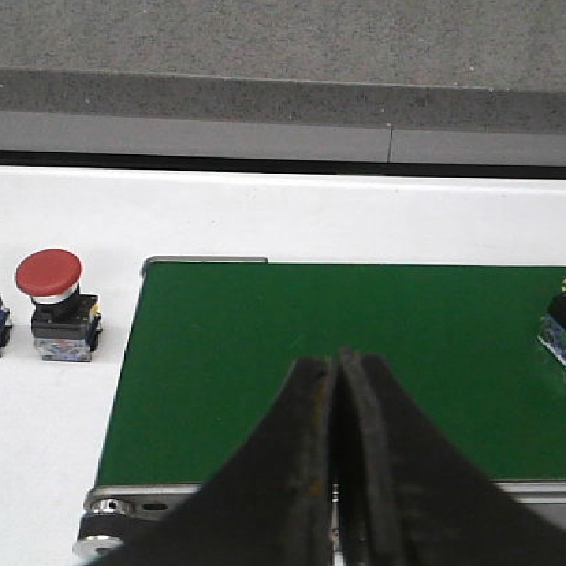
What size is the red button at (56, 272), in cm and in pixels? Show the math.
True size ≈ 3.7 cm
Edge pixels: (17, 272), (81, 272)
Size in the image = 81 - 17 = 64 px
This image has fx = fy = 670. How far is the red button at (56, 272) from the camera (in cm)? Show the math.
Depth = focal length * true size / size in the image = 670 * 3.7 / 64 = 38.7 cm
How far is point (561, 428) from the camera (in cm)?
35.6
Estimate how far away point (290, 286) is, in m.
0.420
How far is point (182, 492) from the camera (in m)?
0.321
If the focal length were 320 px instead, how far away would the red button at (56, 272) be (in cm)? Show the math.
Depth = focal length * true size / size in the image = 320 * 3.7 / 64 = 18.5 cm
